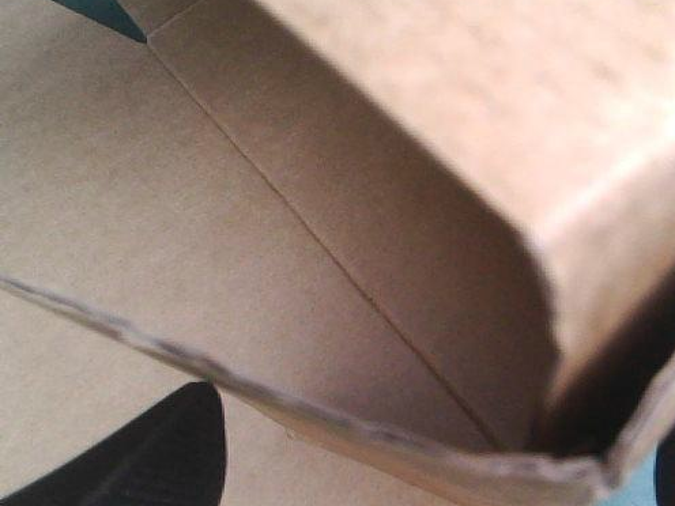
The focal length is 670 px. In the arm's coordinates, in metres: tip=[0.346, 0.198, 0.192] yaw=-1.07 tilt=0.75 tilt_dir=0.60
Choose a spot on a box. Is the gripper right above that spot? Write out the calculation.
Box: pixel (398, 275)
Spot straight below the gripper: (465, 478)
Gap right in the image ≈ -0.025 m
Gap up in the image ≈ 0.073 m
Image right, in the arm's axes = (cos(yaw), sin(yaw)) = (cos(-1.07), sin(-1.07)) = (0.480, -0.877)
Image up, in the arm's axes = (-sin(yaw), cos(yaw)) = (0.877, 0.480)
Move = gap right · image right + gap up · image up = -0.025 · (0.480, -0.877) + 0.073 · (0.877, 0.480) = (0.052, 0.057) m
Target = tip + move = (0.346, 0.198) + (0.052, 0.057) = (0.398, 0.255) m
Length of the move = √(0.052² + 0.057²) = 0.077 m
Lined up (within 0.02 m)? 0.077 ≥ 0.02, so no
